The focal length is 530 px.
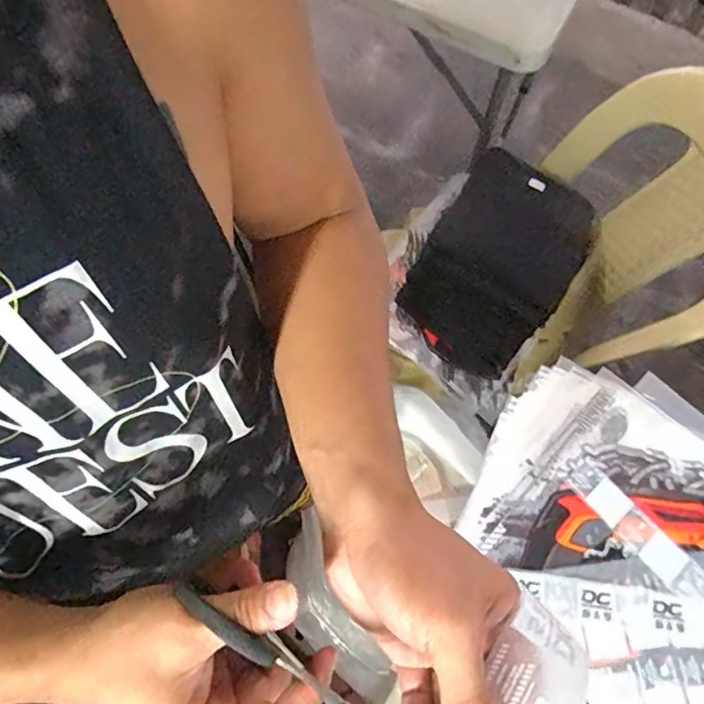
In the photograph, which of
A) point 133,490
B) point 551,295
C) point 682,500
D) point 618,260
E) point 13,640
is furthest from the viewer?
point 618,260

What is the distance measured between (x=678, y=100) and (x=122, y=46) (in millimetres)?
976

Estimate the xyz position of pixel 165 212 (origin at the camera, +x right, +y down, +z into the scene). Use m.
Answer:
(-0.071, -0.053, 0.201)

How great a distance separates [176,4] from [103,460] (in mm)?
202

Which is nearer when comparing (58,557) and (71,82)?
(71,82)

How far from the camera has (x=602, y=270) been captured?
96.7 cm

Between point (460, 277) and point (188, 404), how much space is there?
69.9cm

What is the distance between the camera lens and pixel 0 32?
147mm

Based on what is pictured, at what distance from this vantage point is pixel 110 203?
18.4 cm

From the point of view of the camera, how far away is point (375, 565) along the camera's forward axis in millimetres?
241

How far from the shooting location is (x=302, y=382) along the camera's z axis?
1.009 ft

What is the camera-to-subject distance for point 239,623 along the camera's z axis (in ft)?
0.795

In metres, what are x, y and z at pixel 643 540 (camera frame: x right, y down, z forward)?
(0.303, 0.196, 0.551)

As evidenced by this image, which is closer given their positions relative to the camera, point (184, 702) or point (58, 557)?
point (184, 702)

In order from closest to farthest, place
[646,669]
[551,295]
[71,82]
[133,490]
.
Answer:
[71,82]
[133,490]
[646,669]
[551,295]

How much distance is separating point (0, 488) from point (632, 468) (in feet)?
1.904

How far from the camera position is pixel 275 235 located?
13.58 inches

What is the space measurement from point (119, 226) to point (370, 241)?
190 mm

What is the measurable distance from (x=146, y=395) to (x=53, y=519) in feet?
0.331

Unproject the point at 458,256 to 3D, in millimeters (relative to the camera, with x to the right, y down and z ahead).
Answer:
(186, -166, 925)

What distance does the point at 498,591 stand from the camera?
245 mm

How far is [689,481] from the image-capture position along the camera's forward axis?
22.91 inches

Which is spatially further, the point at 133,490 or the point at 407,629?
the point at 133,490
